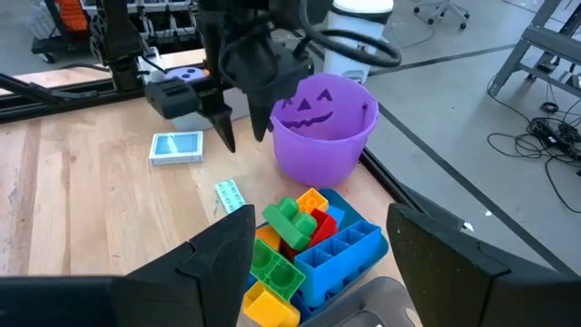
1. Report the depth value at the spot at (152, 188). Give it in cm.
Depth: 49.0 cm.
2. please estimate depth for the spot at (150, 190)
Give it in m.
Estimated at 0.486 m.
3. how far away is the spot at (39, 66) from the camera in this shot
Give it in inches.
The camera is 86.3 in from the spot at (39, 66).
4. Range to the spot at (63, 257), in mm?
Roughly 397 mm.
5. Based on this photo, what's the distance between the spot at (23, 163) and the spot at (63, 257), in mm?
Best guess: 232 mm.
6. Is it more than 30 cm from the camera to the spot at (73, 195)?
yep
